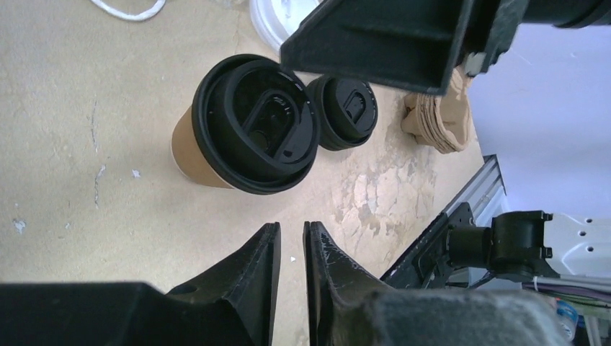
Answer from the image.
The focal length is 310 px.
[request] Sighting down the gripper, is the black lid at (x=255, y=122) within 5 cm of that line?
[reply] Yes
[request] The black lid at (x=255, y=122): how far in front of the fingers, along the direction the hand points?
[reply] About 5.9 cm, forward only.
